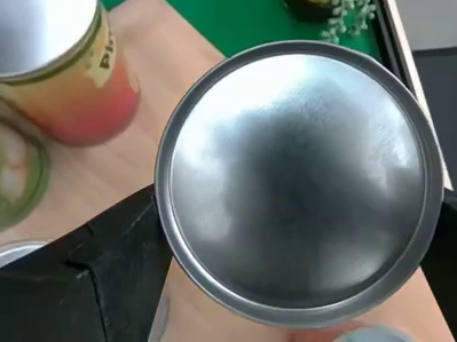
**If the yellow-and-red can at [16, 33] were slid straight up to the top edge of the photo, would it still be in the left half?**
Yes

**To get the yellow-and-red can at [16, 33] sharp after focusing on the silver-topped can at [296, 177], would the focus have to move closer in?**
No

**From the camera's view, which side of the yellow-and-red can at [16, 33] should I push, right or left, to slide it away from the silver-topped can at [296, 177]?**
Right

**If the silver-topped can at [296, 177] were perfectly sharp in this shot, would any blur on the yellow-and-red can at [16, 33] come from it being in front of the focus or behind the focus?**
Behind the focus

